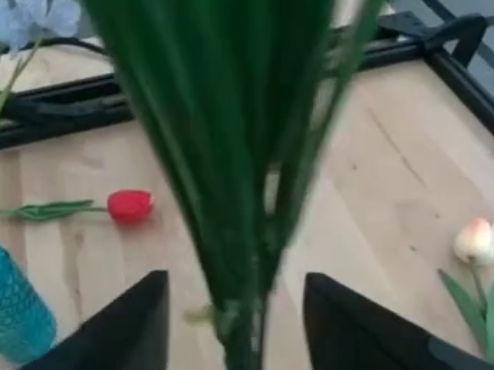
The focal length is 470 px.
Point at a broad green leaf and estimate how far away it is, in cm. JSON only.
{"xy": [460, 296], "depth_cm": 41.7}
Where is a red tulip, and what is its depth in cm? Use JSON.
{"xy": [131, 200], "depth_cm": 46.2}
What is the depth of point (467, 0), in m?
2.288
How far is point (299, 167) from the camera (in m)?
0.079
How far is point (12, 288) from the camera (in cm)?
32.9
